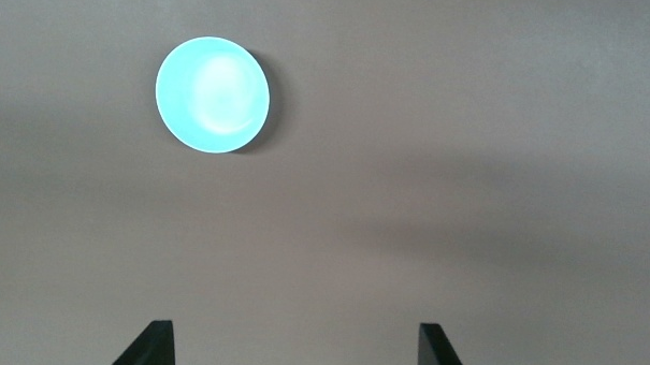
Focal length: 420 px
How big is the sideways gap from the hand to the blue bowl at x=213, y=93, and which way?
11.6 cm to the left
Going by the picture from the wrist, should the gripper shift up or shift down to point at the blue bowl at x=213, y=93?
up
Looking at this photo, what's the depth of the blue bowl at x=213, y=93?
46.9 cm
